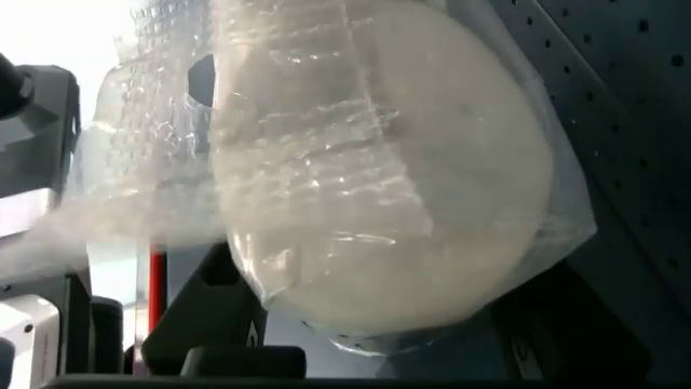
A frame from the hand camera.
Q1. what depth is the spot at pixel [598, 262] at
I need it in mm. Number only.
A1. 202

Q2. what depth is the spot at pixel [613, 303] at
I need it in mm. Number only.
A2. 191

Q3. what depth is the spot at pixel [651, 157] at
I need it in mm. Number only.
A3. 192

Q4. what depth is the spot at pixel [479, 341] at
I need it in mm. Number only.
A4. 192

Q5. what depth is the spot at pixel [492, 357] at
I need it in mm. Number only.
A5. 189

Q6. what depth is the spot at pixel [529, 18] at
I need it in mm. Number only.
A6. 271

